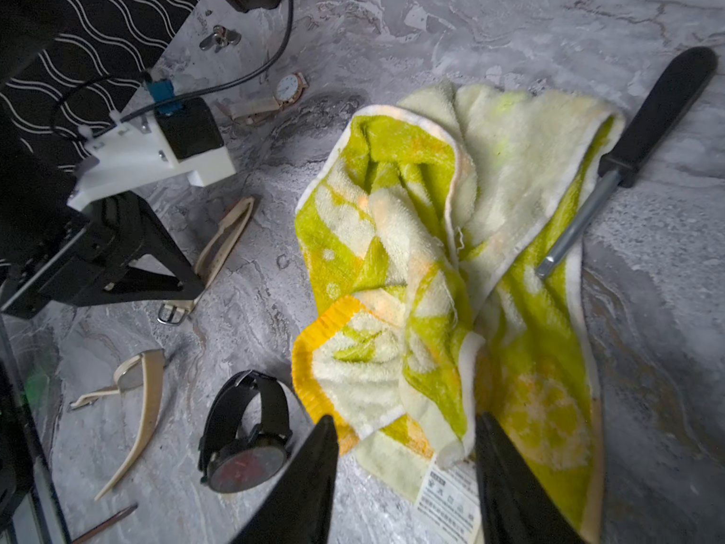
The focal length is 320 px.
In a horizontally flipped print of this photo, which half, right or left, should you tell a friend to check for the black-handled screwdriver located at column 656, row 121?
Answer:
Left.
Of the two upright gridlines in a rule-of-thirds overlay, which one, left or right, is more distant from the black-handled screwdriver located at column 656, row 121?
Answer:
Left.
